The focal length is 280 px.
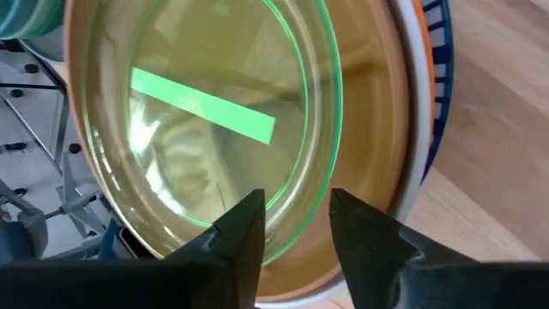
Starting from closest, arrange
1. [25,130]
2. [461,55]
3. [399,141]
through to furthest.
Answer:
[399,141] → [461,55] → [25,130]

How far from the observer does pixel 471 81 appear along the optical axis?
11.9 centimetres

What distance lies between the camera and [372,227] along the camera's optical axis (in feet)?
0.237

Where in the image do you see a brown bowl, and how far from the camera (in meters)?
(364, 129), 0.102 meters

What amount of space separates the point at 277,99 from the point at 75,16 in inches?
4.89

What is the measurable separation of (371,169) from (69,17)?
0.573ft

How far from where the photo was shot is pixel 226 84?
5.36 inches

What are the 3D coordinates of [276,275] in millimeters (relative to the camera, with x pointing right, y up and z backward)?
(2, -60, -137)

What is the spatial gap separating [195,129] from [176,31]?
5.1 cm

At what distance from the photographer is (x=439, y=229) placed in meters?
0.145

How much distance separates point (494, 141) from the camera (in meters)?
0.122

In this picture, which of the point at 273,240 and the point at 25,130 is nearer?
the point at 273,240

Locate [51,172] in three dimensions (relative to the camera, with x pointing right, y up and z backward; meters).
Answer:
(-1.724, -0.145, -2.151)

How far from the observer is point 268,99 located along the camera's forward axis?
127 millimetres

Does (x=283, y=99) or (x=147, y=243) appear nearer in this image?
(x=283, y=99)

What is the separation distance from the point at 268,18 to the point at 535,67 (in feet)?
0.355

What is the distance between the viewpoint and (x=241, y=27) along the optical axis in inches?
4.90

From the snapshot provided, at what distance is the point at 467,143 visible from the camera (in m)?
0.127
